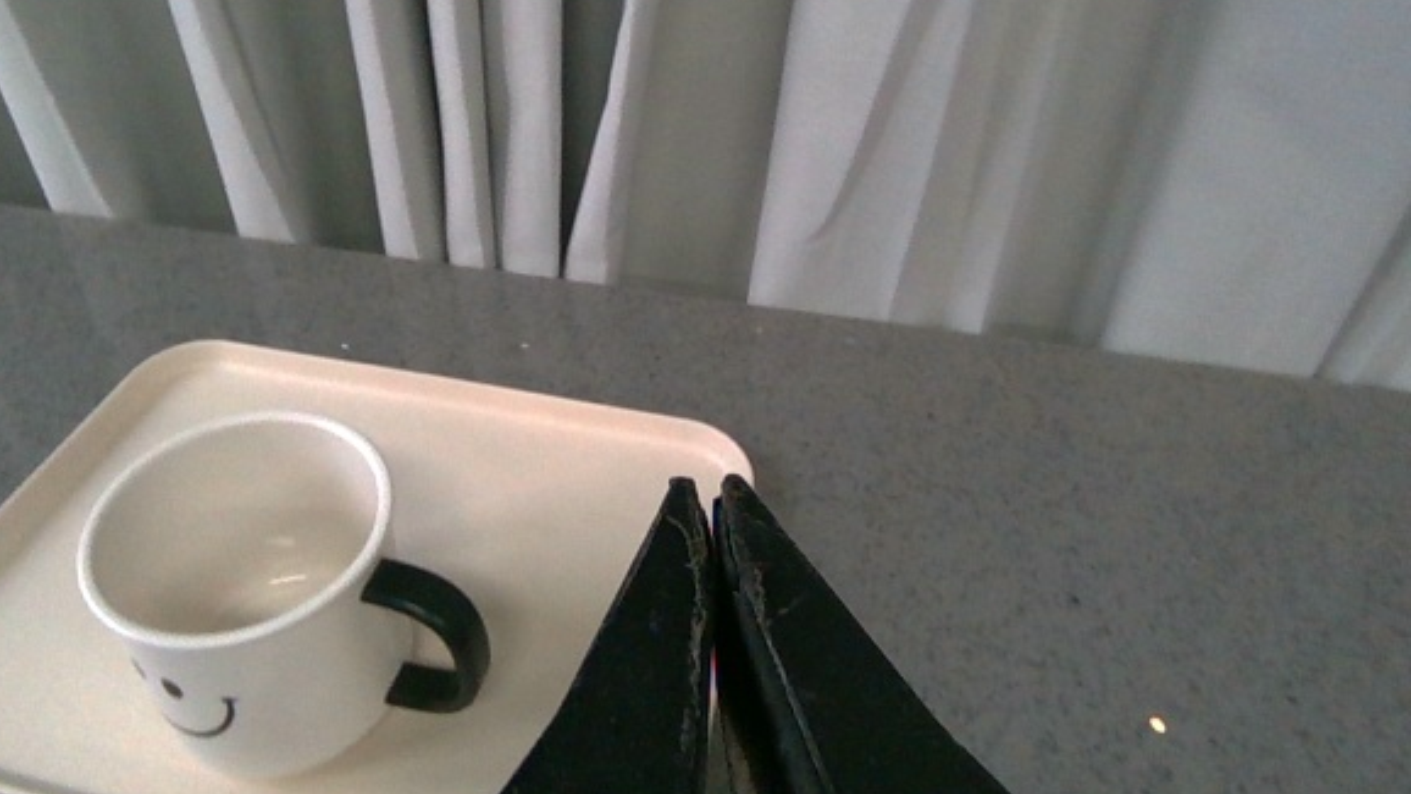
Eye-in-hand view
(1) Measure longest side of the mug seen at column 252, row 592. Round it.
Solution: approximately 12 centimetres
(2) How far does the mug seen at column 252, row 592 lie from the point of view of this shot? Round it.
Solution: approximately 36 centimetres
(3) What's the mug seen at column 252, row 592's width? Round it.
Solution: approximately 8 centimetres
